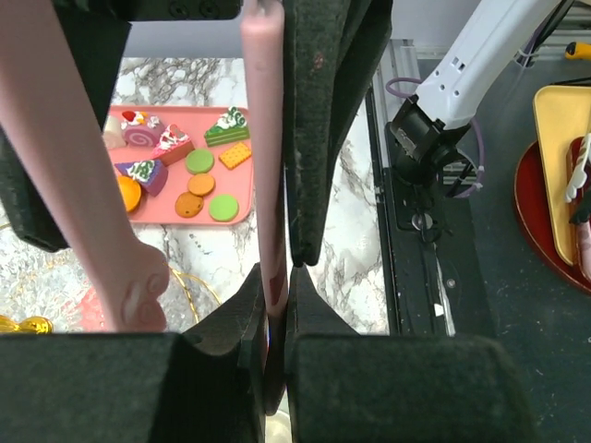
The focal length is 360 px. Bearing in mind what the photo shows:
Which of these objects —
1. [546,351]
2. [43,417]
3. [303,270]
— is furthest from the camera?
[546,351]

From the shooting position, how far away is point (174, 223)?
0.529 metres

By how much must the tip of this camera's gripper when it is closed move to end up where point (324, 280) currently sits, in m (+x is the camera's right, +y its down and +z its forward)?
(0.043, 0.056, 0.352)

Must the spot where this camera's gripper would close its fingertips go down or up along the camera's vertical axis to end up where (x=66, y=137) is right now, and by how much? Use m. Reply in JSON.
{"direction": "up", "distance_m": 0.038}

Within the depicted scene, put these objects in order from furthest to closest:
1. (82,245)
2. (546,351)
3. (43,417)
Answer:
(546,351) → (82,245) → (43,417)

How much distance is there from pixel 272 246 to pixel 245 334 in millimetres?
21

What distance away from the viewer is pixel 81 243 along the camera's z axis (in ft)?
0.285

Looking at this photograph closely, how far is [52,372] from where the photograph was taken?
3.2 centimetres

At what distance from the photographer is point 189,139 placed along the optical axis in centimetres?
56.2

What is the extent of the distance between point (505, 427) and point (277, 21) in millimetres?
59

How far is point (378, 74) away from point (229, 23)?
287mm

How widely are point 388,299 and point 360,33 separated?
1.416 feet

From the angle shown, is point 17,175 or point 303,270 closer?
point 17,175

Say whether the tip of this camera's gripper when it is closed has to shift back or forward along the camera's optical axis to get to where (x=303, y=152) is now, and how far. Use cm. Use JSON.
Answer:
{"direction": "back", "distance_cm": 8.2}

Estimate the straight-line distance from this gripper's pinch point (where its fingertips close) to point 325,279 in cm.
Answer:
36.0

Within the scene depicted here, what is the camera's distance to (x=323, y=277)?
503 millimetres

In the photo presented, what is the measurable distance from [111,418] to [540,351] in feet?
1.835

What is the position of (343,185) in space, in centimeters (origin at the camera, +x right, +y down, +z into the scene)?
(7.0, -6.3, 56.7)

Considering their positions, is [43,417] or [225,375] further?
[225,375]

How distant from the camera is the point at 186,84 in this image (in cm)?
65.5

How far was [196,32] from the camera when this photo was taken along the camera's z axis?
0.670m

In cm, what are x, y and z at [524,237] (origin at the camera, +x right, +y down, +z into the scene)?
(32.7, 1.7, 51.9)

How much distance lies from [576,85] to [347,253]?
53.5cm

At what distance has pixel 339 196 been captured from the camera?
559 millimetres

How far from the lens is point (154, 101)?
2.086 ft

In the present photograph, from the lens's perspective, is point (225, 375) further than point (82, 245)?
No

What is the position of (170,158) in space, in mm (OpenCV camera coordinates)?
(-199, -105, 562)
